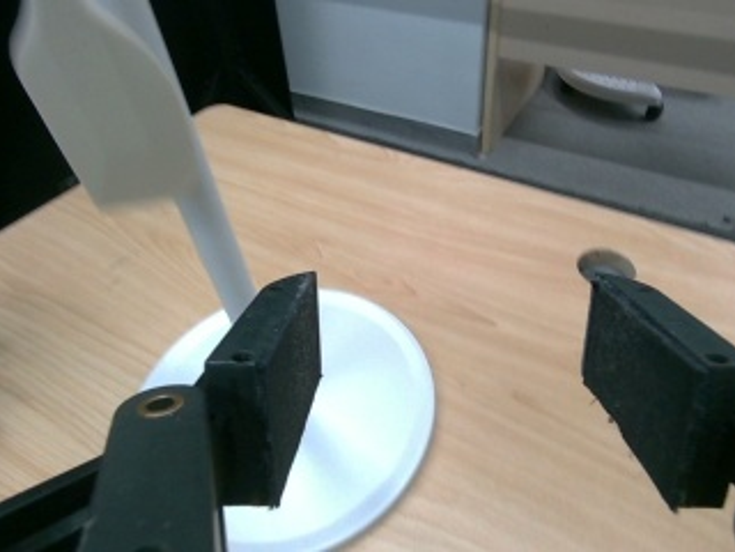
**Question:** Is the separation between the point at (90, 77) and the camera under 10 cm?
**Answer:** Nope.

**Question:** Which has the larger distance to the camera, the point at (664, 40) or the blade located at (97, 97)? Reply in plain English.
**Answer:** Of the pair the point at (664, 40) and the blade located at (97, 97), the one farther out is the point at (664, 40).

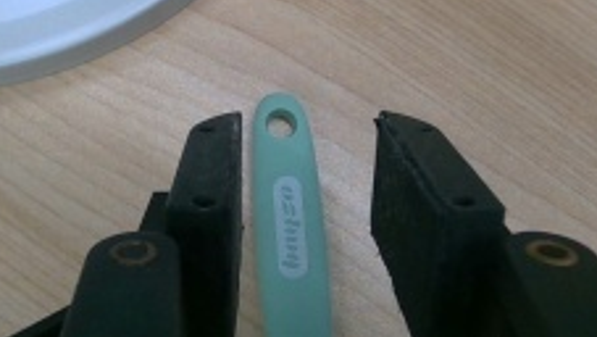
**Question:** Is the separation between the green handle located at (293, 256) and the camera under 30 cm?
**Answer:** Yep.

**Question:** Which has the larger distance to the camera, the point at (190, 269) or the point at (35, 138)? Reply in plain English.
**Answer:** Of the pair the point at (190, 269) and the point at (35, 138), the one farther out is the point at (35, 138).

